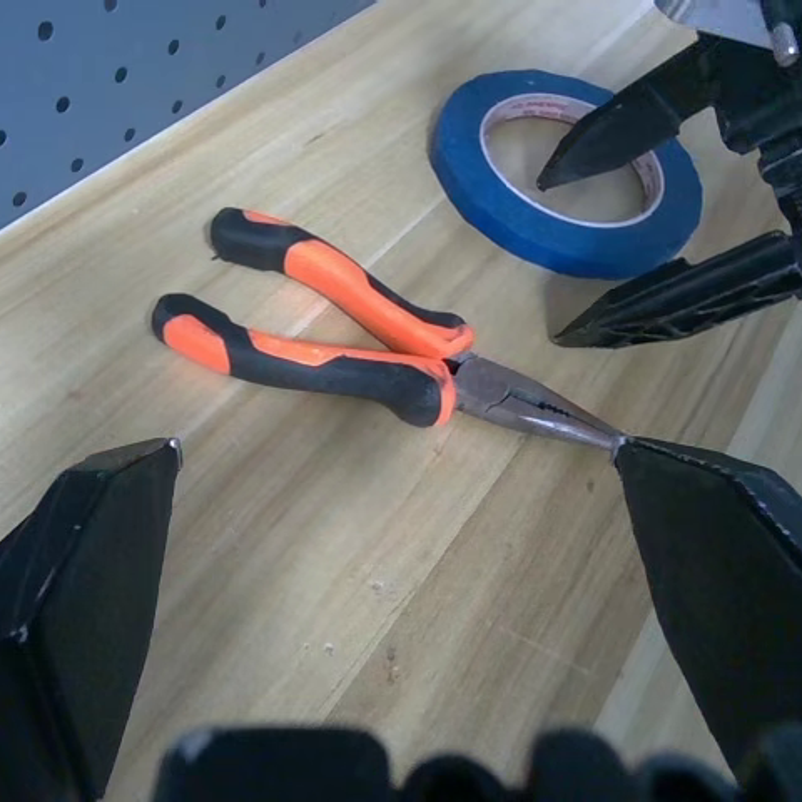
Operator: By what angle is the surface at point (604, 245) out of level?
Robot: 5°.
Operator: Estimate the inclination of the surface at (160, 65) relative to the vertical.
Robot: 1°.
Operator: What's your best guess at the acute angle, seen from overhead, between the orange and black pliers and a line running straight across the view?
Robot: 22°.
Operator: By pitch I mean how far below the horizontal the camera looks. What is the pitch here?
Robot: 58°.
